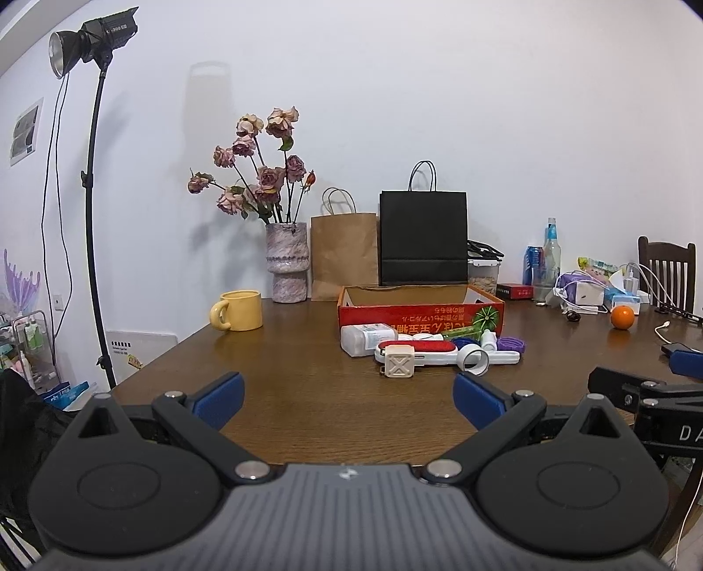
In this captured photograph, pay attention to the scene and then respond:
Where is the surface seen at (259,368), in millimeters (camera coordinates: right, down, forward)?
(-146, 121, 503)

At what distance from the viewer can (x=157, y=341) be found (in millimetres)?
1156

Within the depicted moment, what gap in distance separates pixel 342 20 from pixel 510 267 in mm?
1079

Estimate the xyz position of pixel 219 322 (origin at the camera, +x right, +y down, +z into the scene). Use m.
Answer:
(-0.277, 0.062, 0.655)

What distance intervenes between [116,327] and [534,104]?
1900 millimetres

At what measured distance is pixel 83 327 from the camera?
1187mm

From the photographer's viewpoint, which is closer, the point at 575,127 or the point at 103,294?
the point at 575,127

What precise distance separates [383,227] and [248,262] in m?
0.473

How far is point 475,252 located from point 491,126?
1.490 feet

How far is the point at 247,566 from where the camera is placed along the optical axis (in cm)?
3.4

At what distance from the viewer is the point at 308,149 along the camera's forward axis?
994 millimetres

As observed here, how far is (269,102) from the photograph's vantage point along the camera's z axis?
3.179 ft

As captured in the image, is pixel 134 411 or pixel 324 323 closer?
pixel 134 411

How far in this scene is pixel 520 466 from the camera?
0.181ft

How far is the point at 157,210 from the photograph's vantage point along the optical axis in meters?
1.065

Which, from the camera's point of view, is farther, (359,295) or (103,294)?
(103,294)

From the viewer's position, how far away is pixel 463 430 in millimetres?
321

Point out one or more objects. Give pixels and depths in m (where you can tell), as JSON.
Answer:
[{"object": "white tape ring", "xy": [473, 359]}, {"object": "beige cube plug", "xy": [399, 360], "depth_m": 0.458}, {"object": "light stand", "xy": [89, 211], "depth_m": 0.734}, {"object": "white bottle", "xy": [367, 338], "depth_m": 0.532}, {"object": "yellow mug", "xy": [239, 309], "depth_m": 0.690}, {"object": "shallow red cardboard box", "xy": [419, 314], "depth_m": 0.603}]
